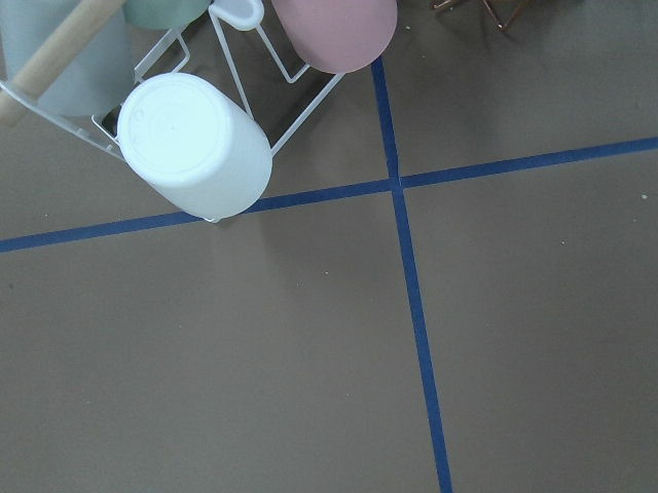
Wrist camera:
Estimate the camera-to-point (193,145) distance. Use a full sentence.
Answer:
From where the picture was taken, point (193,145) is about 23 centimeters away.
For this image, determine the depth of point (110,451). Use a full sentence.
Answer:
The camera sees point (110,451) at a depth of 39 centimeters.
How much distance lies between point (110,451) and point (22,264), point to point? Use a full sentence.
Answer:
The segment joining point (110,451) and point (22,264) has a length of 17 centimeters.
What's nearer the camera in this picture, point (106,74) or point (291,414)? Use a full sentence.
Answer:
Between point (106,74) and point (291,414), the one closer to the camera is point (106,74).
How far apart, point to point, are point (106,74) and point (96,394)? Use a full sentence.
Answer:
The real-world distance between point (106,74) and point (96,394) is approximately 25 centimeters.
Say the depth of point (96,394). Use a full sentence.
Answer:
Seen from the camera, point (96,394) lies at a depth of 39 centimeters.
